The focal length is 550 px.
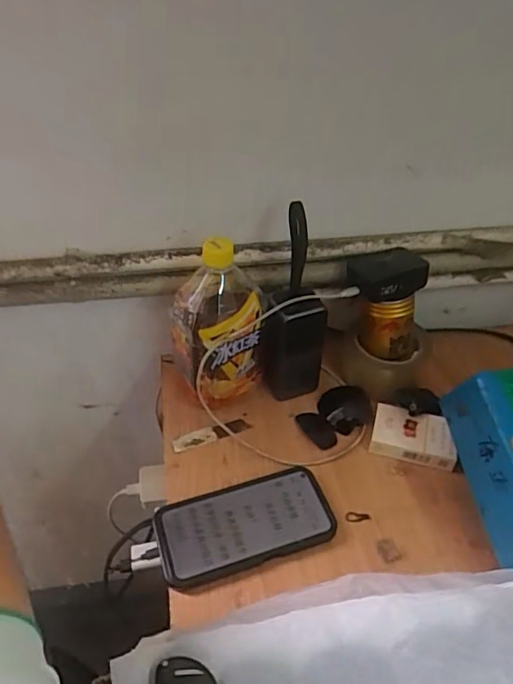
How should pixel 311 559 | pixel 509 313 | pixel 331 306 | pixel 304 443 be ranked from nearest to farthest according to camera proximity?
pixel 311 559 < pixel 304 443 < pixel 331 306 < pixel 509 313

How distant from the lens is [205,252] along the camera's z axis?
0.526 meters

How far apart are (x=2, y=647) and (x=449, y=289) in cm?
65.6

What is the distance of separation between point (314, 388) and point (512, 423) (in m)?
0.243

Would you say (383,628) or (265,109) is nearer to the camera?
(383,628)

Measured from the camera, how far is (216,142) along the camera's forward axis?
0.551 m

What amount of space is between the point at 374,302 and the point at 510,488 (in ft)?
0.786

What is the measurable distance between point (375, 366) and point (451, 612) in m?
0.321

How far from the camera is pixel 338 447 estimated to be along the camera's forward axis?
609 millimetres

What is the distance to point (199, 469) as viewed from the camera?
1.916 ft

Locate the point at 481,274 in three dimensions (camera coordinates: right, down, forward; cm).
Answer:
(28.8, -8.7, 70.3)

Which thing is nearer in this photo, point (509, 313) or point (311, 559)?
point (311, 559)

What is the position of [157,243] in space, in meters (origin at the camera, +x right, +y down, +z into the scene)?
(-0.114, -0.114, 0.630)

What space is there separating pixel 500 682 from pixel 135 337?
51.4 centimetres

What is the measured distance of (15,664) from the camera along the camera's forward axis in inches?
7.70

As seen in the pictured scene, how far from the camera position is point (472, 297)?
0.748 m

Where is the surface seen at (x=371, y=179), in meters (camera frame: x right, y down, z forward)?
(0.127, -0.179, 0.606)

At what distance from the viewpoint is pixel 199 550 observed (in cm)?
50.2

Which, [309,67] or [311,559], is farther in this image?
[311,559]

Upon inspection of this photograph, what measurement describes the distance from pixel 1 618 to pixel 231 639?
0.175 m

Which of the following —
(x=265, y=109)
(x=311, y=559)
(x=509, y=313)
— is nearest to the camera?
(x=265, y=109)

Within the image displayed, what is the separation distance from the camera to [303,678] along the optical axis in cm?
32.8

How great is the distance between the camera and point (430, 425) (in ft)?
1.971
